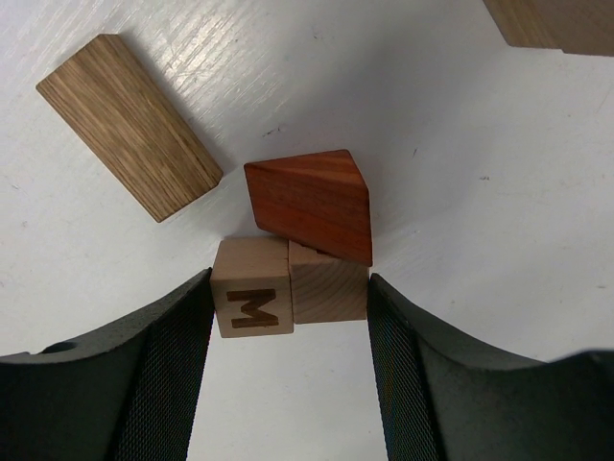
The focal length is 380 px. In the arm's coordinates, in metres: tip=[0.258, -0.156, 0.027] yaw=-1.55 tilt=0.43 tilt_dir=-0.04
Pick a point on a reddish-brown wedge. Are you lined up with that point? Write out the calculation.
Reddish-brown wedge: pixel (316, 202)
Going straight down, the gripper lands at: (290, 277)
Gap right in the image ~ 0.010 m
Gap up in the image ~ 0.035 m
Image right, in the arm's axes = (cos(yaw), sin(yaw)) = (cos(-1.55), sin(-1.55)) = (0.021, -1.000)
Image up, in the arm's axes = (-sin(yaw), cos(yaw)) = (1.000, 0.021)
Move = gap right * image right + gap up * image up = 0.010 * (0.021, -1.000) + 0.035 * (1.000, 0.021) = (0.035, -0.009) m
Goal = tip + move = (0.258, -0.156) + (0.035, -0.009) = (0.293, -0.165) m
Distance to move = sqrt(0.035**2 + (-0.009)**2) = 0.036 m
Lined up (within 0.02 m)? 0.036 >= 0.02, so no
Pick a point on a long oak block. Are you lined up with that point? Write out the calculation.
Long oak block: pixel (129, 125)
Going straight down, the gripper lands at: (290, 277)
Gap right in the image ~ -0.054 m
Gap up in the image ~ 0.058 m
Image right, in the arm's axes = (cos(yaw), sin(yaw)) = (cos(-1.55), sin(-1.55)) = (0.021, -1.000)
Image up, in the arm's axes = (-sin(yaw), cos(yaw)) = (1.000, 0.021)
Move = gap right * image right + gap up * image up = -0.054 * (0.021, -1.000) + 0.058 * (1.000, 0.021) = (0.057, 0.055) m
Goal = tip + move = (0.258, -0.156) + (0.057, 0.055) = (0.315, -0.101) m
Distance to move = sqrt(0.057**2 + 0.055**2) = 0.079 m
Lined up (within 0.02 m)? 0.079 >= 0.02, so no
